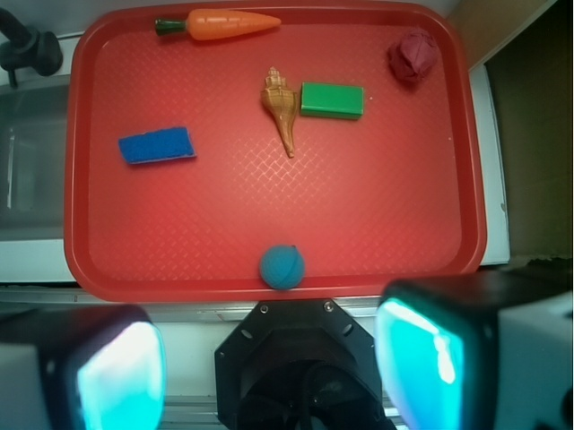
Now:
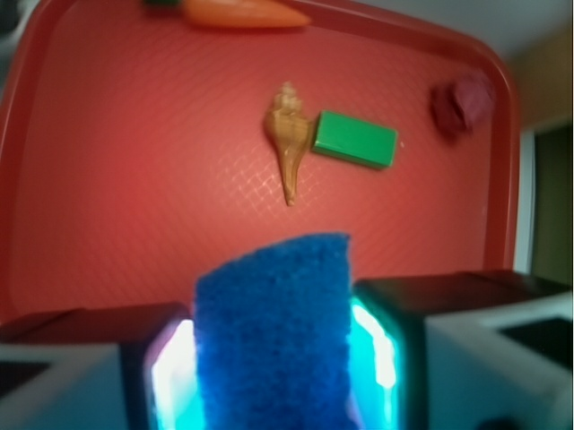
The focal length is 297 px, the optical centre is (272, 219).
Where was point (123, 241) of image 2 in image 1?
[172, 204]
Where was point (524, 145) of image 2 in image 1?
[476, 80]
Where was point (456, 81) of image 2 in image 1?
[402, 40]
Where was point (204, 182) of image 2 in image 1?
[224, 151]
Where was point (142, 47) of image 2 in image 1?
[163, 64]
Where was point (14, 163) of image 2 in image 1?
[84, 161]
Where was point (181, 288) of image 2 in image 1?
[219, 232]
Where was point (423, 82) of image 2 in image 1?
[379, 48]
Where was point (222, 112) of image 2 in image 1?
[229, 99]
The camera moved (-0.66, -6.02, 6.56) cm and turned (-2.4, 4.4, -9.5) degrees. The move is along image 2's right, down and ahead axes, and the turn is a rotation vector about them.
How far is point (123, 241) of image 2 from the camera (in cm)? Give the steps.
Match in image 1: (172, 204)
Lens distortion: small
Corrected for the turn = (172, 204) rotated by (2.4, -4.4, 9.5) degrees = (151, 172)
Shift in y = 172 - 241 = -69 px
Pixels from centre = 172 - 219 = -47 px
Depth = (focal length * move down - pixels from centre * move ahead) / shift = (297 * (-6.02) - (-47) * 6.56) / (-69) = (-1787.94 - (-308.32)) / (-69) = -1479.62 / (-69) = 21.4 cm
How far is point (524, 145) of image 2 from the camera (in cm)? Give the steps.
Match in image 1: (476, 80)
Lens distortion: too large to triangulate
Depth by eye: about 24.8 cm
